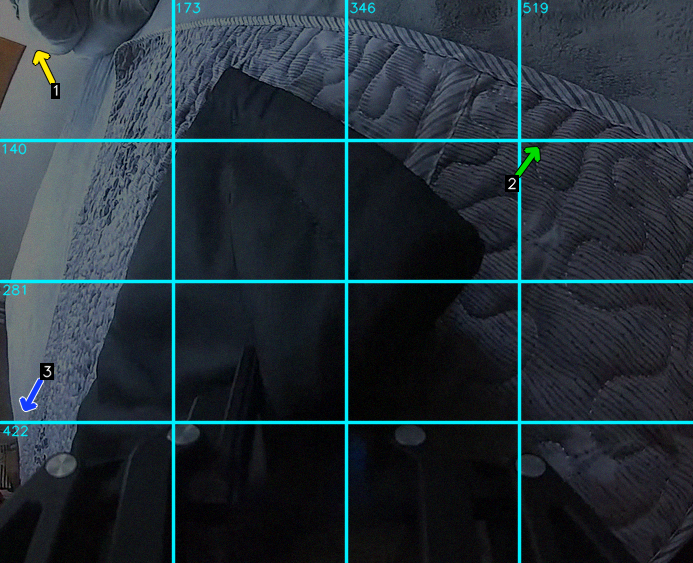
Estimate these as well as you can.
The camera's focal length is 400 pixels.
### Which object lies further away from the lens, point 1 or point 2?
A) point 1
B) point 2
A

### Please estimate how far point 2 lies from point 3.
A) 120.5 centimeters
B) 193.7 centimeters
A

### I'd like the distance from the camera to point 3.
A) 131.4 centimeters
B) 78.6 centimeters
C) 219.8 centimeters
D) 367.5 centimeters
B

